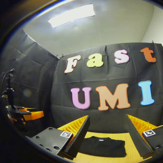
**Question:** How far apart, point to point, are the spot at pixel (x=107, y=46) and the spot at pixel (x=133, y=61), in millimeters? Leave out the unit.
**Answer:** 457

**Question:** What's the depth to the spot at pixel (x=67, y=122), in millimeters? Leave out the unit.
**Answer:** 839

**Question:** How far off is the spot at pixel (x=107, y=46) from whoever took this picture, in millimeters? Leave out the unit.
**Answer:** 926

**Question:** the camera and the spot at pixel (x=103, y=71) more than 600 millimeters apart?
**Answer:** yes

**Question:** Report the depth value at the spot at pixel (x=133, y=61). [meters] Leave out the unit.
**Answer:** 0.672

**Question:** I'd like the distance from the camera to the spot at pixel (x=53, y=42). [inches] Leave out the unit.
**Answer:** 75.9

